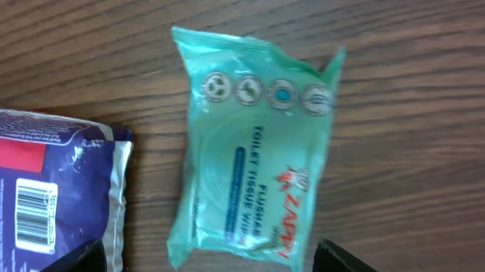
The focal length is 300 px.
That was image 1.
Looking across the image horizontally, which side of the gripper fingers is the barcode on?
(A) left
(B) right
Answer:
A
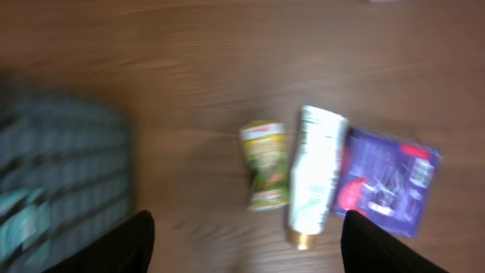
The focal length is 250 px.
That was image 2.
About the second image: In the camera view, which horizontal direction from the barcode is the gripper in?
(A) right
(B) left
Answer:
B
